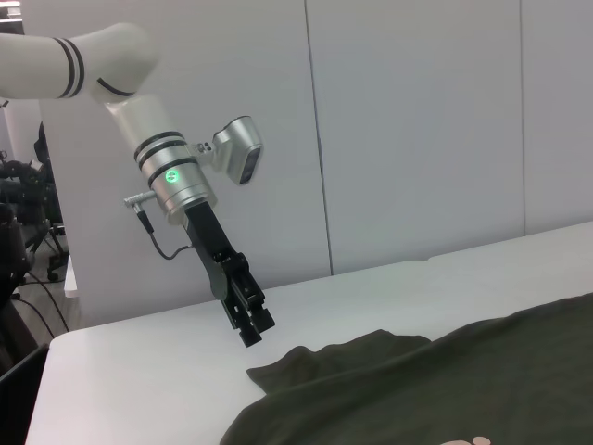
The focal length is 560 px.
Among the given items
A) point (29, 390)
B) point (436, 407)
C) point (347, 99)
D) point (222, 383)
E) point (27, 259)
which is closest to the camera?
point (436, 407)

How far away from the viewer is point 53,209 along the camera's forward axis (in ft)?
5.763

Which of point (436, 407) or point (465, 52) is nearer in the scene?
point (436, 407)

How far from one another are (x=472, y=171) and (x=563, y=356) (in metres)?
0.482

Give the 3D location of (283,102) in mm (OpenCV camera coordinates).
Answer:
(-29, -190, 872)

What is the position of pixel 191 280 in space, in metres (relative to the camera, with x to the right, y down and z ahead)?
(-0.177, 0.089, 0.901)

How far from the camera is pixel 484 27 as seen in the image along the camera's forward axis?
3.108ft

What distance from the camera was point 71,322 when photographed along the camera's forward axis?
235.7 cm

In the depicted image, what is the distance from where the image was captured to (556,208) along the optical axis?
3.553ft

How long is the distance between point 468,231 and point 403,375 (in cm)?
52.6

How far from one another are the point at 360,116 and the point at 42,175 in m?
1.141

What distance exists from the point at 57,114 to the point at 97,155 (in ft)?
0.245

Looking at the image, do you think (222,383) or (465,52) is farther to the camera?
(465,52)

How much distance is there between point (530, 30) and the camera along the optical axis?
0.976 metres

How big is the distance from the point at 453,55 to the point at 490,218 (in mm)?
305

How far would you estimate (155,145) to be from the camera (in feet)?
1.837

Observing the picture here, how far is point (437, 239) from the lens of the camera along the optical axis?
3.350ft

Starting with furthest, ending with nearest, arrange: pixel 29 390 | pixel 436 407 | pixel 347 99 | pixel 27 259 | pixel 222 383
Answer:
pixel 27 259, pixel 347 99, pixel 29 390, pixel 222 383, pixel 436 407

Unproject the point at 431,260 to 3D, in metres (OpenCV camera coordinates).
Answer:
(0.223, 0.062, 0.966)

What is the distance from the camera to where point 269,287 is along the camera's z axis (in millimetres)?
943

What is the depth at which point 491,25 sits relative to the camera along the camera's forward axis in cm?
95.1

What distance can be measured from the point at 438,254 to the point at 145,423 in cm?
64.0

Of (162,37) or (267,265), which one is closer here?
(162,37)
